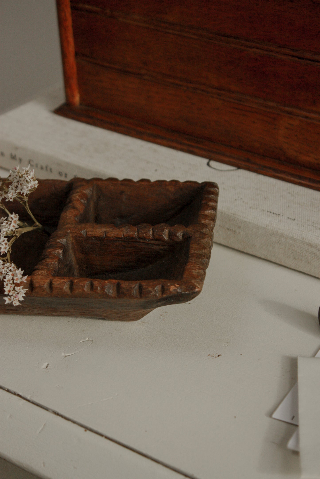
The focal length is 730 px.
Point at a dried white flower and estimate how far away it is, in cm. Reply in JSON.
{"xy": [20, 183], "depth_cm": 49.7}
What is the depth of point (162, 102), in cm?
65.4
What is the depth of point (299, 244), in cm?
54.9
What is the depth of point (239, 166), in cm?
62.5
